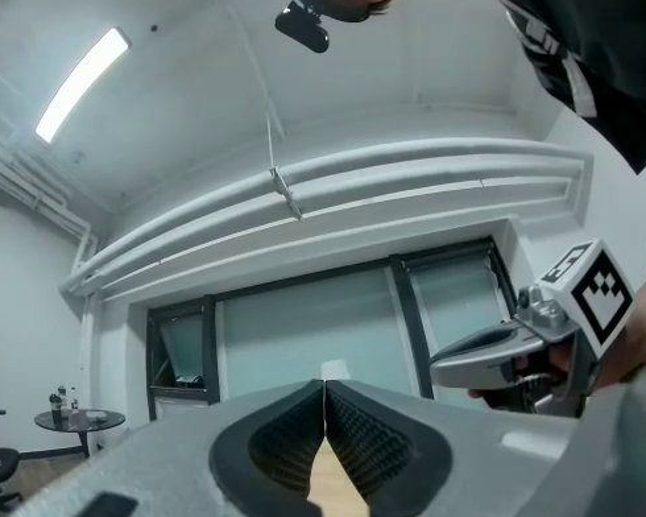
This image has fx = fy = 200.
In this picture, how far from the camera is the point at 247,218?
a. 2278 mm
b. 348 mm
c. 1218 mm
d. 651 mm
c. 1218 mm
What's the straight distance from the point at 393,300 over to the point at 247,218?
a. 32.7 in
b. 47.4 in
b. 47.4 in
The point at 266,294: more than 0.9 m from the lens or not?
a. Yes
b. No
a. Yes
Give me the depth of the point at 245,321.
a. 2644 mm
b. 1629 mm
b. 1629 mm
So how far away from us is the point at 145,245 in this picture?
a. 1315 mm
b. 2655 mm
a. 1315 mm
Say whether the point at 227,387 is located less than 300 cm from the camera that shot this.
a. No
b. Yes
b. Yes
